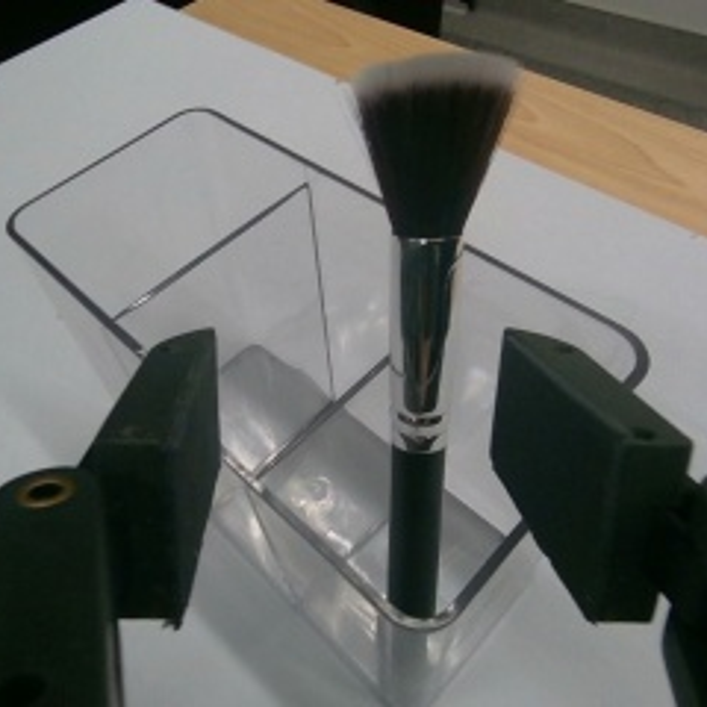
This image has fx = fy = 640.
(1) The silver ferrule — how wide is it in reality (centimeters)? Round it.
Solution: about 1 cm
